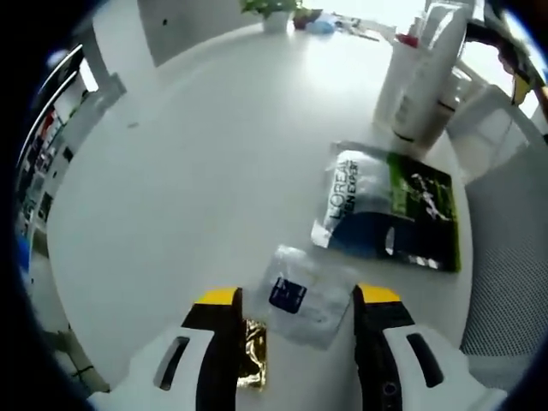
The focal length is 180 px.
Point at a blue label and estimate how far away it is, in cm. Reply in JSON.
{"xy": [300, 295], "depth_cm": 11.9}
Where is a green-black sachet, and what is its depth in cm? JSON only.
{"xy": [424, 214], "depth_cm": 13.9}
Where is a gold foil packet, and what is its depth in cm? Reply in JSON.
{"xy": [253, 363], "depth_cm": 9.6}
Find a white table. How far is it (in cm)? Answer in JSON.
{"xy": [197, 154], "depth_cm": 18.1}
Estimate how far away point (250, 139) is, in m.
0.18
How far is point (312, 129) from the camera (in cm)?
18.8
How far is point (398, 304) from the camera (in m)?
0.07
